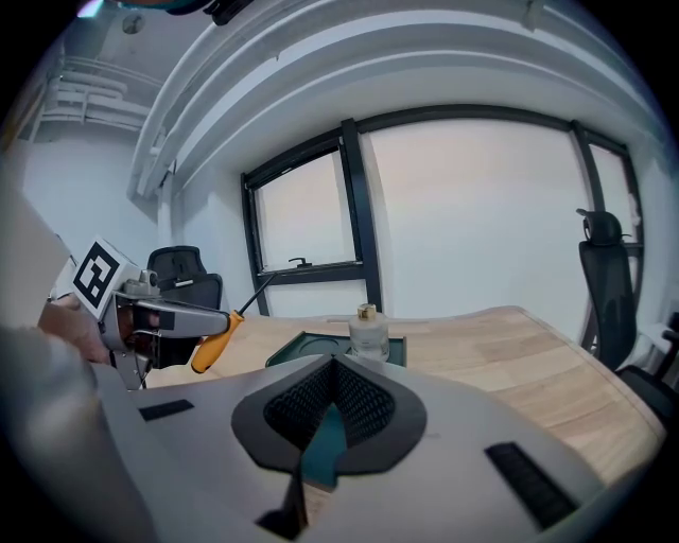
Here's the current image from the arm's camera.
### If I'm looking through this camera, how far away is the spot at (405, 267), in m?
0.835

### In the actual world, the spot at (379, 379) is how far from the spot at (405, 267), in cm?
84.5

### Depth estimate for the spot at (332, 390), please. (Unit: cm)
9.4

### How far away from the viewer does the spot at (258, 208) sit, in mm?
1117

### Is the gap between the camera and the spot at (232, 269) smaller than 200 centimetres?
Yes.

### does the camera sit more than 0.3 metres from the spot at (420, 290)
Yes.

